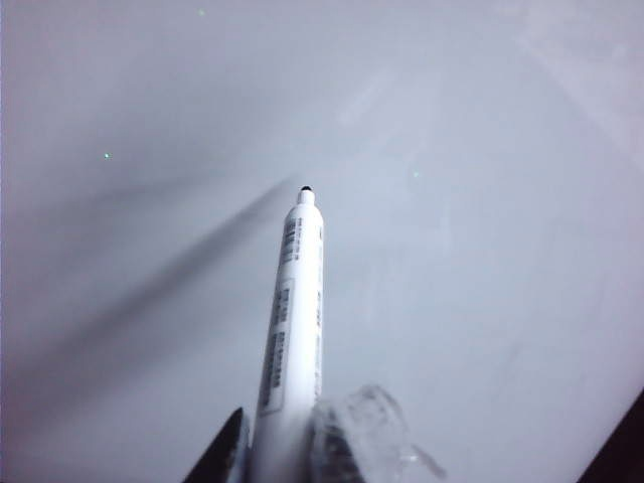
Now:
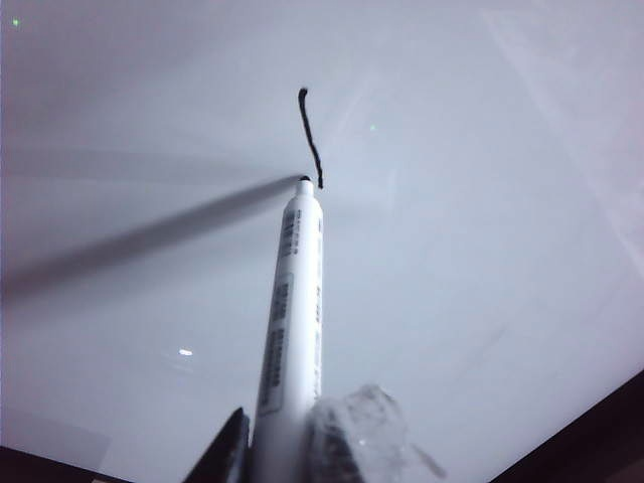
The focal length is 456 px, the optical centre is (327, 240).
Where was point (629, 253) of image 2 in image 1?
[604, 257]
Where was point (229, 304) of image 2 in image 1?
hidden
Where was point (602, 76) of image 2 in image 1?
[518, 131]
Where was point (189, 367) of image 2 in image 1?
hidden
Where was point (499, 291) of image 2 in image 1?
[506, 308]
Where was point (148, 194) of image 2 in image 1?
[216, 276]
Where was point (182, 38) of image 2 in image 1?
[219, 168]
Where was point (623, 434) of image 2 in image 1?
out of view
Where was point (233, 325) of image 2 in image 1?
hidden
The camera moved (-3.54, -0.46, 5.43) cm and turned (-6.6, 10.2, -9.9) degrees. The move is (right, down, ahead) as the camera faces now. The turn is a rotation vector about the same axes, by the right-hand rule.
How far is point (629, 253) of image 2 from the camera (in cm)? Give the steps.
Same point in image 1: (604, 257)
Lens distortion: small
Without the rotation = (604, 257) rotated by (6.6, -10.2, 9.9) degrees = (500, 242)
Parallax in x = 500 - 629 = -129 px
Pixels from centre = 500 - 327 = 173 px
Depth = (focal length * move right - pixels from centre * move ahead) / parallax = (456 * (-3.54) - 173 * 5.43) / (-129) = (-1614.24 - 939.39) / (-129) = -2553.63 / (-129) = 19.8 cm
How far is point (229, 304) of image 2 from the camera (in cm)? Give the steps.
Same point in image 1: hidden, so can't triangulate
Depth ~ 25.3 cm
